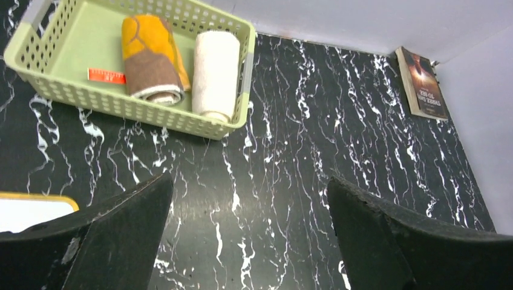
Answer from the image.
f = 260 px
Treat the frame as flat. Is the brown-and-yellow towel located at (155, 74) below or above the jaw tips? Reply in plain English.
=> The brown-and-yellow towel located at (155, 74) appears above the jaw tips in the frame.
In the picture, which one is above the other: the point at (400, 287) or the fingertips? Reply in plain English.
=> In the picture, the fingertips are above the point at (400, 287).
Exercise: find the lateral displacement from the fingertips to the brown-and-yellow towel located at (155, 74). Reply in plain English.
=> The off-center distance of the brown-and-yellow towel from the gripper centerline is 139 millimeters left.
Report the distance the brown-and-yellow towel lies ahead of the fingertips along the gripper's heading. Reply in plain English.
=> The remaining forward travel before the fingers are even with the brown-and-yellow towel is 242 millimeters.
